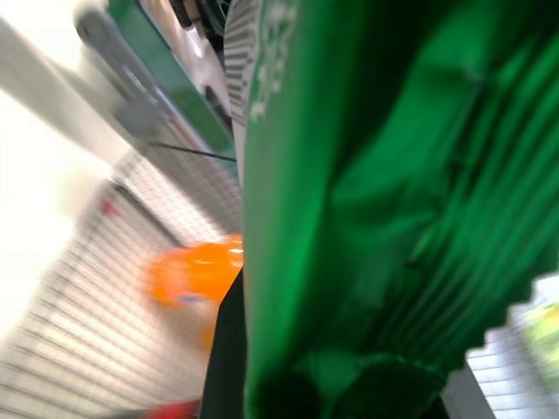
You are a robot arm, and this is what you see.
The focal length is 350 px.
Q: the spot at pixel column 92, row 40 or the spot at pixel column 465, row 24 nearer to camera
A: The spot at pixel column 465, row 24.
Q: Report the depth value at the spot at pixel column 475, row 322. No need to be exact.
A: About 2 inches.
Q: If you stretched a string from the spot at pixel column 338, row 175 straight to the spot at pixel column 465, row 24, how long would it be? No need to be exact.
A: About 1 inch.
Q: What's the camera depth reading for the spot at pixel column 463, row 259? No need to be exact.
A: About 2 inches.
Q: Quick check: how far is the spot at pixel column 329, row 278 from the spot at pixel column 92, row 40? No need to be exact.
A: About 15 inches.
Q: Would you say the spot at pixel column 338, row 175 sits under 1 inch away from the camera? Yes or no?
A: No.
